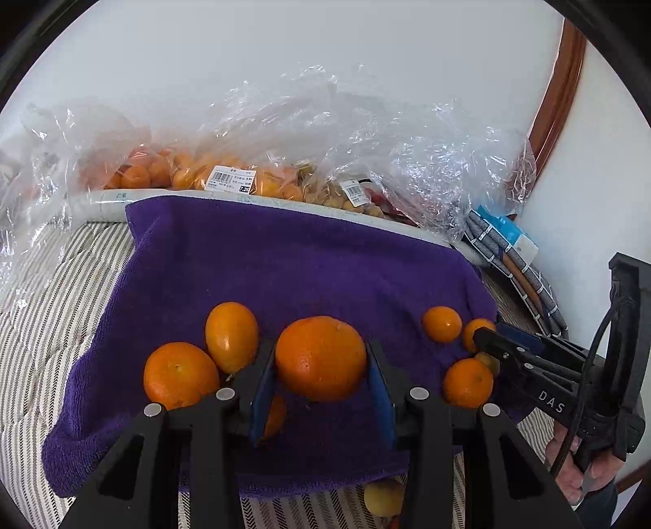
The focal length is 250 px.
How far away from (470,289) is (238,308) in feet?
0.812

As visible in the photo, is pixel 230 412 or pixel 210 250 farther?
pixel 210 250

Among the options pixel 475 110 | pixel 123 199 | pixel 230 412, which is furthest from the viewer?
pixel 475 110

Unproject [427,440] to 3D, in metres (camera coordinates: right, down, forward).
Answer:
(0.029, 0.043, 0.054)

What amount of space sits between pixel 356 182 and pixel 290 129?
0.383 feet

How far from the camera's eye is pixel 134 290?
4.66 inches

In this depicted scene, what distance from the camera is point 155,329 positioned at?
12.4cm

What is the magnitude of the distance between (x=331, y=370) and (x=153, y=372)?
0.274 feet

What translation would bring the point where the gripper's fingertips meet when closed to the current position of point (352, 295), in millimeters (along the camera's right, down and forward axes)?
(26, -23, 80)

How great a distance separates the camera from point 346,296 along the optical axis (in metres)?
0.209

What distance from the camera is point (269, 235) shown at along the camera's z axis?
0.710 ft

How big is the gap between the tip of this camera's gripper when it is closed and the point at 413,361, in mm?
90

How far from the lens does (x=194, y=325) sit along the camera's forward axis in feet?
0.479

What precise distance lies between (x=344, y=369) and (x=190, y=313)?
0.366 feet

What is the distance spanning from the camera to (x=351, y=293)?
212 millimetres

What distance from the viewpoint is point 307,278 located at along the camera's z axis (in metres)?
0.210

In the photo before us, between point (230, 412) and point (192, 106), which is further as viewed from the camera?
point (192, 106)

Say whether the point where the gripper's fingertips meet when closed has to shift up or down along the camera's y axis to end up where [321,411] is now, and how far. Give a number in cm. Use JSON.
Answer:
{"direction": "down", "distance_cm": 4.1}

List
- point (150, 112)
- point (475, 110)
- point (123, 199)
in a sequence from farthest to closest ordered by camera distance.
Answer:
point (475, 110), point (150, 112), point (123, 199)

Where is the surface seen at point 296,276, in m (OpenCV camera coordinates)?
(-0.020, -0.004, 0.207)

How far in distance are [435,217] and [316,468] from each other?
1.038 ft

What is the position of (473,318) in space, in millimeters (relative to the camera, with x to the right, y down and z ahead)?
(164, 39, 232)

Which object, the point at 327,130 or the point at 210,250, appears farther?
the point at 327,130

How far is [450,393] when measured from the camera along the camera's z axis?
152 millimetres

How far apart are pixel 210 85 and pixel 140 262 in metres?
0.274

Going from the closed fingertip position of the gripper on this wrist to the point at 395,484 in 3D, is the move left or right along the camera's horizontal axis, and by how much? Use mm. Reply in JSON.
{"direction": "right", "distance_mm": 40}

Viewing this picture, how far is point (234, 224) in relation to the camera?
203 millimetres
